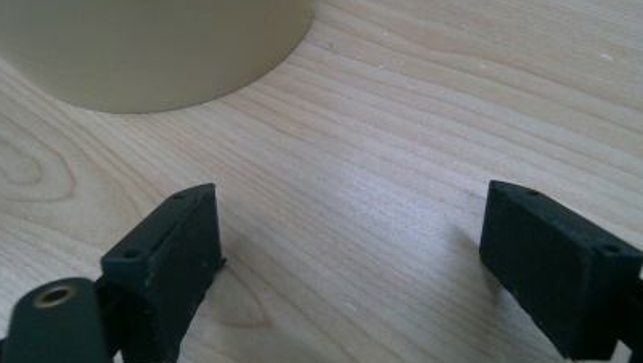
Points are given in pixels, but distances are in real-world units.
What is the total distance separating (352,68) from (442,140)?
1.83 inches

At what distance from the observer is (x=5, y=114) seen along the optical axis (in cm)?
12.8

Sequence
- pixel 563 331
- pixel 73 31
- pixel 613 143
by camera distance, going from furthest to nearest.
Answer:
pixel 613 143
pixel 73 31
pixel 563 331

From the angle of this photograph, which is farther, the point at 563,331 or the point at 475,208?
the point at 475,208

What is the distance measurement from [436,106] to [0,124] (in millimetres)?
159

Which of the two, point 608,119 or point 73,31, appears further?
point 608,119

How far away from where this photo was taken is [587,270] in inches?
2.28

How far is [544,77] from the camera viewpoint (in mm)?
137

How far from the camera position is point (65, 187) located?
0.113 m

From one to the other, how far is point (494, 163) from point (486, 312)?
0.050m

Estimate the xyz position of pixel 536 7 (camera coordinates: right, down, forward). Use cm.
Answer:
(9.9, -8.0, 15.9)

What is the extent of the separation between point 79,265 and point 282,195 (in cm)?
6.2

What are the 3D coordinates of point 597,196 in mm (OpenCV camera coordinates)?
(89, 5, 112)

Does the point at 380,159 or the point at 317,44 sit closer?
the point at 380,159

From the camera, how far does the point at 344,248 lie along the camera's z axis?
10.4 cm

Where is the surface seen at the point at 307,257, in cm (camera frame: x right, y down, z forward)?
(-0.4, 2.2, 10.3)

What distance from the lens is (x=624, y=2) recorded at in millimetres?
160

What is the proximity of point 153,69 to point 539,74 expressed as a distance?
0.143m

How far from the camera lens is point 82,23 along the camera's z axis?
0.092 m

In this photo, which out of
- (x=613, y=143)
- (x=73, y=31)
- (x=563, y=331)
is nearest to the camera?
(x=563, y=331)

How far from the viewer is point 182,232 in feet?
0.225

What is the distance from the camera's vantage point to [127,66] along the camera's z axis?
0.351ft

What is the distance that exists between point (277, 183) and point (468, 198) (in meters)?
0.062
